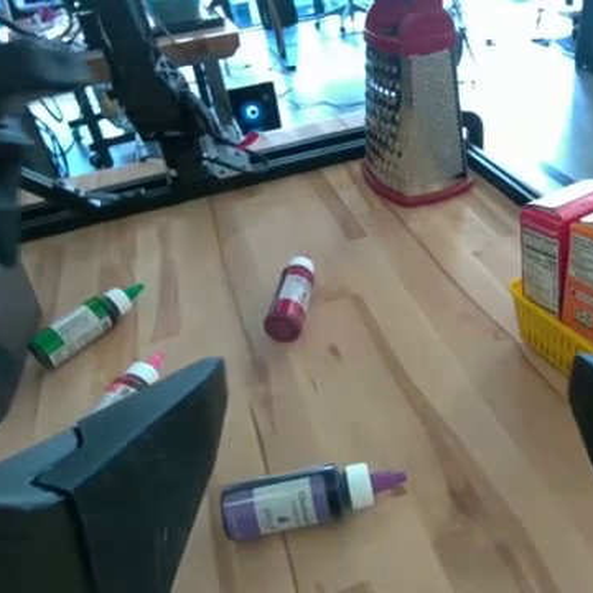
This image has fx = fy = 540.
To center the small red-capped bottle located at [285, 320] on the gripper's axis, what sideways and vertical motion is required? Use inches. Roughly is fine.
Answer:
Left by 3 inches, down by 5 inches.
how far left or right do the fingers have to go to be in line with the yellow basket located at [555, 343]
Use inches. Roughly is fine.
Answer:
Right by 6 inches.
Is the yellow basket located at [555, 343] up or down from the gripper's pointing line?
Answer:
Down.
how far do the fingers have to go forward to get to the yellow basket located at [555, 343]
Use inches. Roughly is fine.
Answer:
11 inches.
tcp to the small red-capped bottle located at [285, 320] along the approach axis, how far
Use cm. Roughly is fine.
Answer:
34 centimetres.
